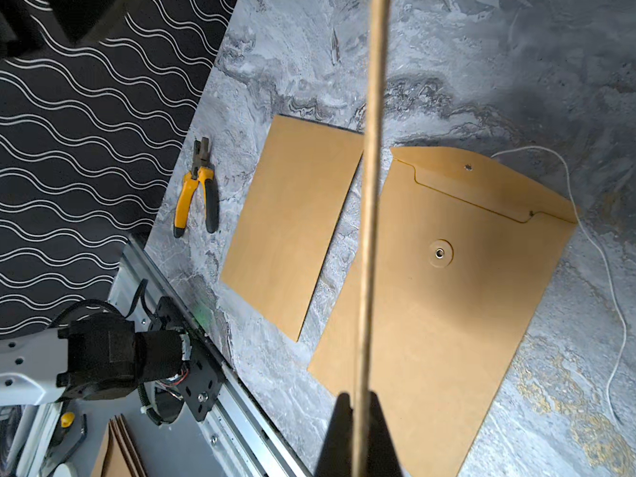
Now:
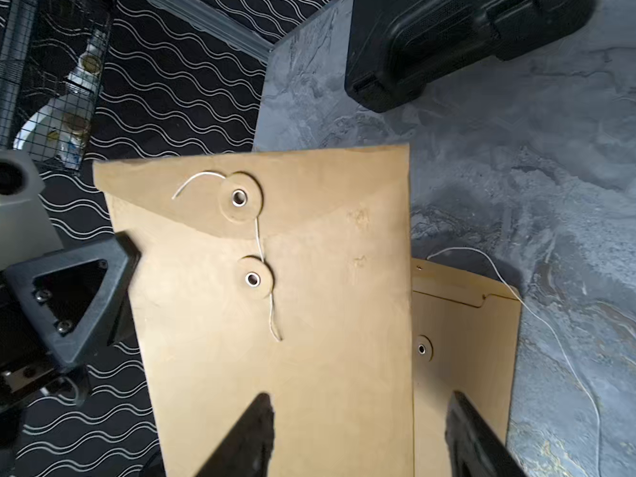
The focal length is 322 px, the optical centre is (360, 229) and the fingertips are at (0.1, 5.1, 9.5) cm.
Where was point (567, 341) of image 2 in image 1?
[613, 271]
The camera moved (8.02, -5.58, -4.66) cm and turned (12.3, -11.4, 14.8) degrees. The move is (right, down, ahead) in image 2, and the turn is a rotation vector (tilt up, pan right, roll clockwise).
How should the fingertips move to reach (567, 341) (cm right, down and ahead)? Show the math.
Match in image 1: (613, 271)
Lens distortion: small
Corrected for the turn = (613, 271) rotated by (-12.3, 11.4, -14.8) degrees = (763, 266)
Parallax in x = 763 − 567 = 196 px
Pixels from centre = 763 − 360 = 403 px
Depth = (focal length × move right − pixels from centre × move ahead) / parallax = (322 × 8.02 − 403 × (-4.66)) / 196 = (2582.44 − (-1877.98)) / 196 = 4460.42 / 196 = 22.8 cm
Right of the camera ≈ 14.8 cm
Down from the camera ≈ 7.5 cm
From the fingertips = (right, down, depth) − fingertips = (14.8, 7.5, 22.8) − (0.1, 5.1, 9.5) = (14.7, 2.4, 13.3) cm
Would the fingertips close on that exact spot? no
